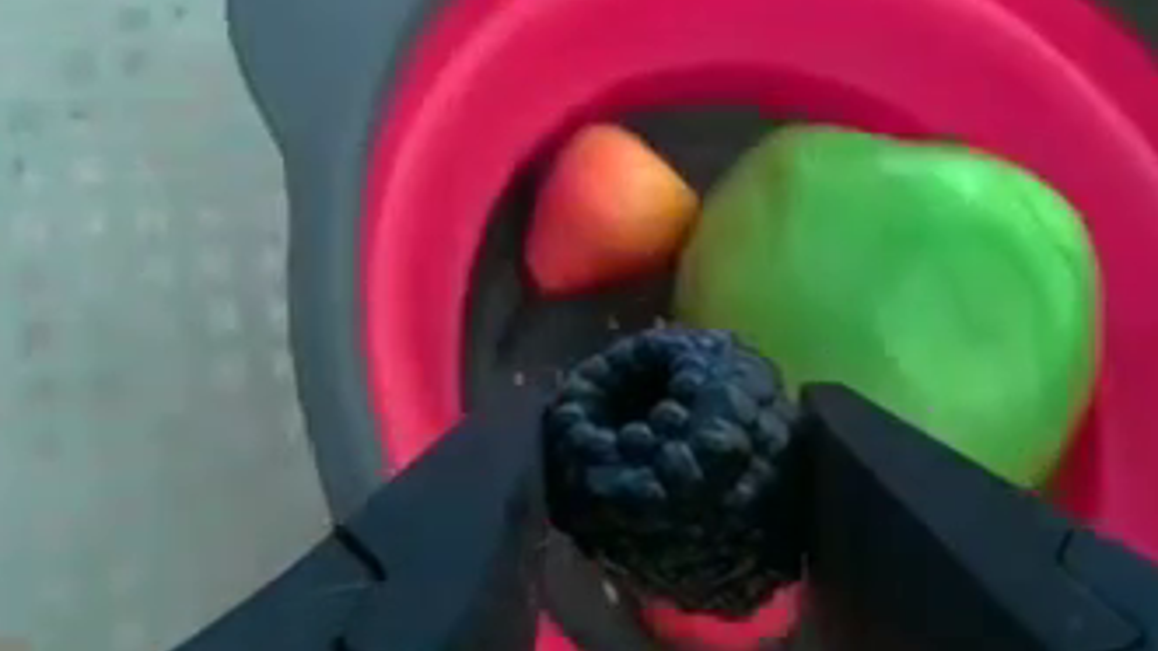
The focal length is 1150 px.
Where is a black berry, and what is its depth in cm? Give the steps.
Pixel: (673, 484)
Edge pixels: (675, 330), (675, 607)
Size in the image = 607 − 330 = 277 px
True size ≈ 2.3 cm
Distance = focal length × true size / size in the image = 1150 × 2.3 / 277 = 9.5 cm
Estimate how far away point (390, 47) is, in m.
0.168
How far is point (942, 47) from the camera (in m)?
0.245
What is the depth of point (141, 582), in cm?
20.2
